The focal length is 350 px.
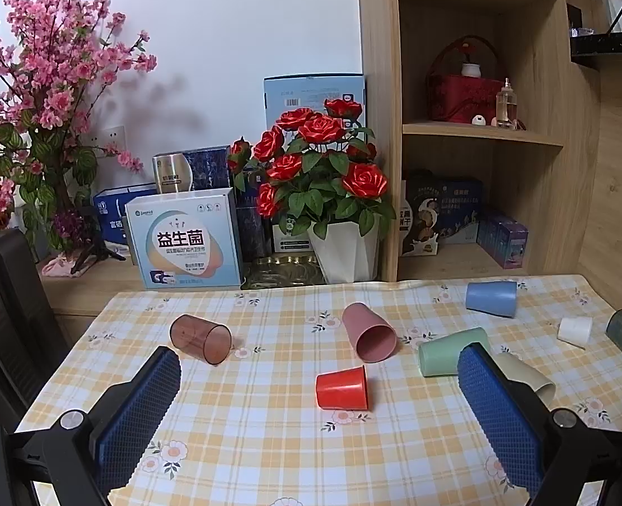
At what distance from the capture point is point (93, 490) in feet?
0.150

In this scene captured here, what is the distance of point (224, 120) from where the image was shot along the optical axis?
3.134 ft

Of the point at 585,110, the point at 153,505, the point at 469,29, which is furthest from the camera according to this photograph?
the point at 469,29

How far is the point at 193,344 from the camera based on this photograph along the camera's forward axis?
526mm

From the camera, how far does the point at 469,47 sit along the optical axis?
73.0 cm

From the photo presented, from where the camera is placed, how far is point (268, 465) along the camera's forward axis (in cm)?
37.1

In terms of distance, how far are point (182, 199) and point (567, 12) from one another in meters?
1.023

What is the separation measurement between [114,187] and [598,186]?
144.7 centimetres

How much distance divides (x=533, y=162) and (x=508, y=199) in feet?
0.563

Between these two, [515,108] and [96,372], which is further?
[515,108]

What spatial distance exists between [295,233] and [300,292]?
13.7 cm

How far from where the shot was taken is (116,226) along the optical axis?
3.248 feet

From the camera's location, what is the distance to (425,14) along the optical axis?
78.5cm

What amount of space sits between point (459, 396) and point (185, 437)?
0.400 meters

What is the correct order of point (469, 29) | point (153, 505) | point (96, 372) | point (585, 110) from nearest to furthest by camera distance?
1. point (153, 505)
2. point (96, 372)
3. point (585, 110)
4. point (469, 29)

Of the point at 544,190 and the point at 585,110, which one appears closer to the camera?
the point at 585,110

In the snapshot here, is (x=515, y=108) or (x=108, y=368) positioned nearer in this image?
(x=108, y=368)

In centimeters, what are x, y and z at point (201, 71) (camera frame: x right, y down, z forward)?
(-32.9, -54.0, 89.3)

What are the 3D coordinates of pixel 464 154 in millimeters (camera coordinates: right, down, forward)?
(474, -302, 964)

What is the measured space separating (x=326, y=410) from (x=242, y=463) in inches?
5.60

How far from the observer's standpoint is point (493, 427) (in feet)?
0.262

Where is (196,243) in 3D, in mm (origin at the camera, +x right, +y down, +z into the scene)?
(-277, -22, 803)

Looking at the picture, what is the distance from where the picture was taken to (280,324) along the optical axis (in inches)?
25.66
